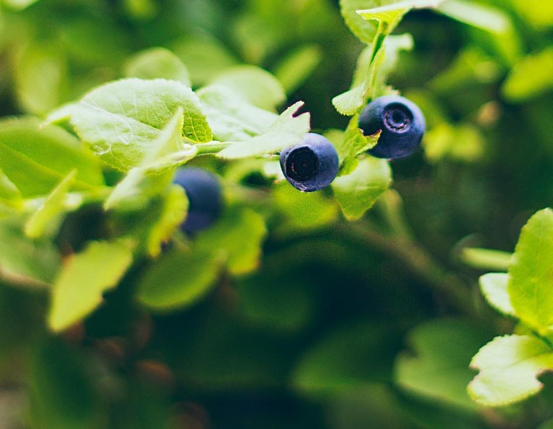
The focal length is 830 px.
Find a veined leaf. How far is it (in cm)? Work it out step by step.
Location: (135, 118)
Edge pixels: (73, 126), (201, 109)
Apparent span = √((201 - 73)² + (126 - 109)²) = 129 px
Physical span ≈ 1.5 cm
Depth = focal length · physical span / apparent span = 830 · 1.5 / 129 = 9.7 cm
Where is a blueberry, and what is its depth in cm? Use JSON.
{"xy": [393, 126], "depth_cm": 9.9}
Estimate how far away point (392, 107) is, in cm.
10.0
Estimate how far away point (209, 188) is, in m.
0.13
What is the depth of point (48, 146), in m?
0.12
